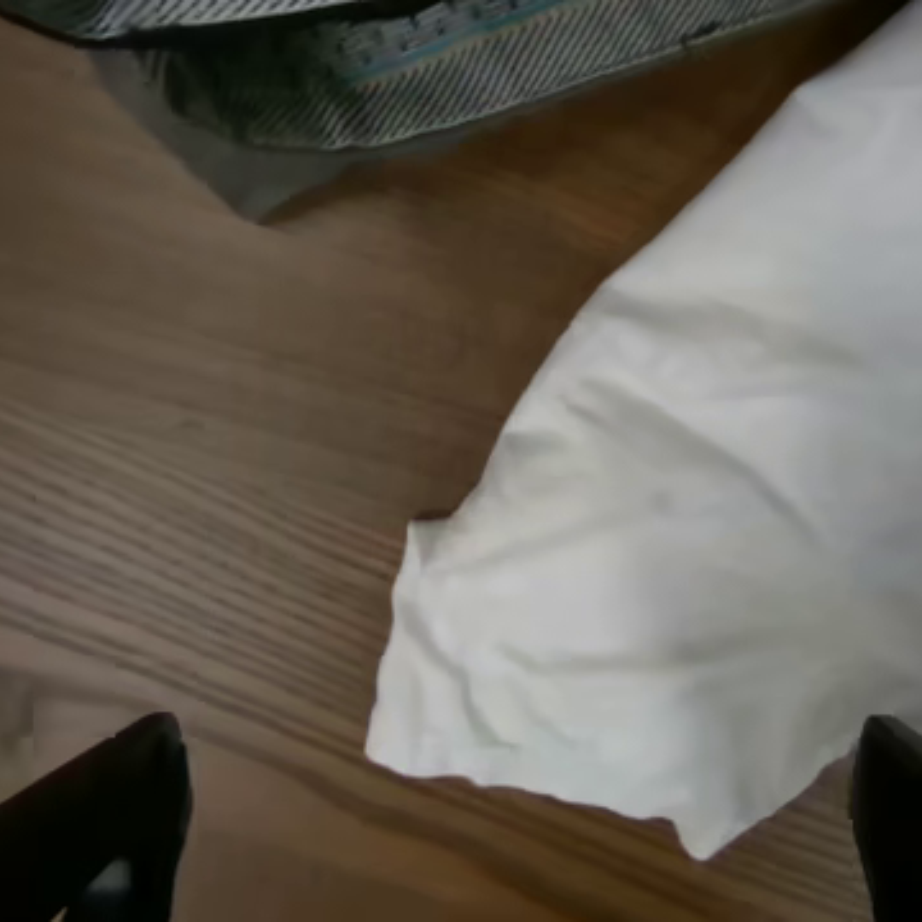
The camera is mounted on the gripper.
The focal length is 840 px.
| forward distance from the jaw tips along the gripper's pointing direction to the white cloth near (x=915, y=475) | 190mm. |
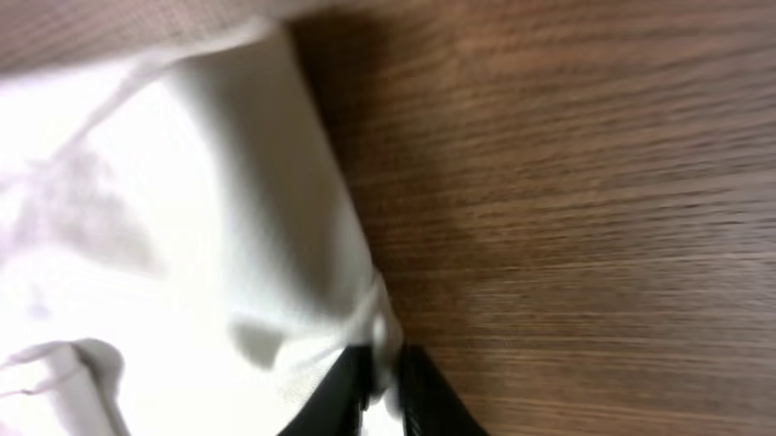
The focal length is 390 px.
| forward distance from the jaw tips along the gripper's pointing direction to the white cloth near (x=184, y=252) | 16mm. |
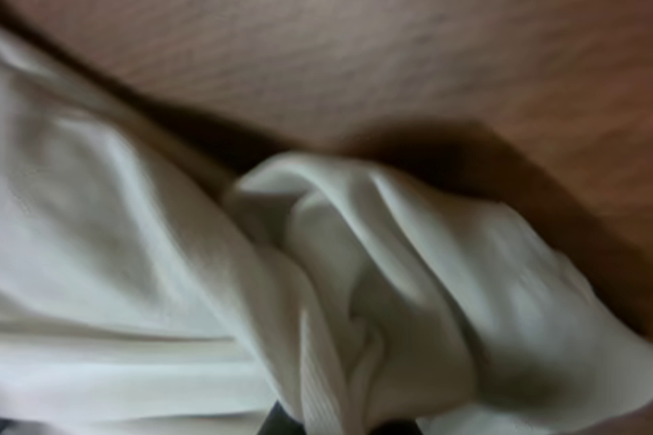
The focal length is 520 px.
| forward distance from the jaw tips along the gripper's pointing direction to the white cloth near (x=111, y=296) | 20mm. |
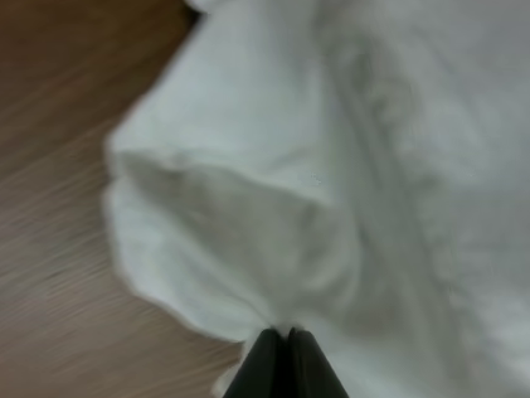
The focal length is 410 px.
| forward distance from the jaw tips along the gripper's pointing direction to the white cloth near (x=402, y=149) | 74mm. |
